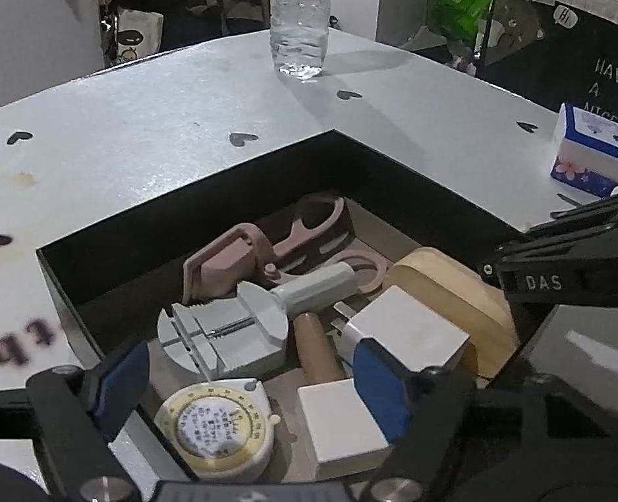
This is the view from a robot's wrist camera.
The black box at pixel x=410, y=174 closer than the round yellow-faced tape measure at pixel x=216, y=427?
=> no
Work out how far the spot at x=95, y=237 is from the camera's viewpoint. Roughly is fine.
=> about 22 centimeters
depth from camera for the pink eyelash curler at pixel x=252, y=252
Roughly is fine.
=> about 26 centimeters
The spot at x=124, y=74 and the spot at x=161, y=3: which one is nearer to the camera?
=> the spot at x=124, y=74
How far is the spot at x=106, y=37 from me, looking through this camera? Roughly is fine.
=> about 104 centimeters
